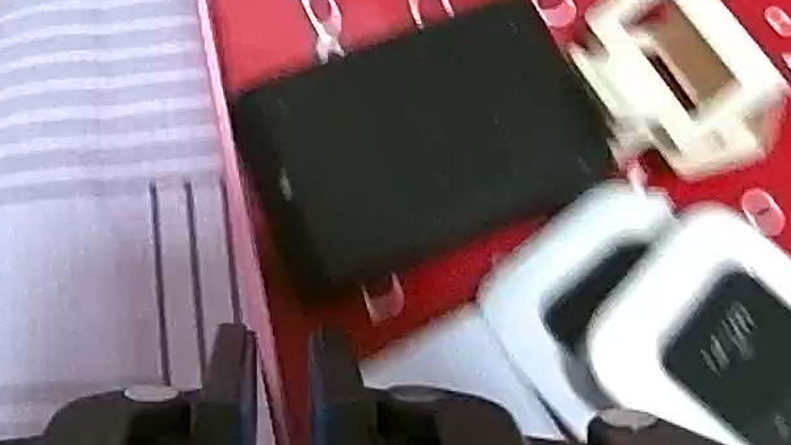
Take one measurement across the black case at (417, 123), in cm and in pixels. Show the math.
True span: about 6.1 cm
Endpoints: (385, 39), (466, 246)
Span in pixels = sqrt((466 - 385)^2 + (246 - 39)^2) = 222 px
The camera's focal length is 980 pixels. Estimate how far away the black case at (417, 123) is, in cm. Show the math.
Depth = focal length * true span / span in pixels = 980 * 6.1 / 222 = 26.9 cm
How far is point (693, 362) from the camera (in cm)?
20.5
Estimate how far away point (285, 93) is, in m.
0.262
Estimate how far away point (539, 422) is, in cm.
20.9
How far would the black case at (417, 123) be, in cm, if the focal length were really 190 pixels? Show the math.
Depth = focal length * true span / span in pixels = 190 * 6.1 / 222 = 5.2 cm
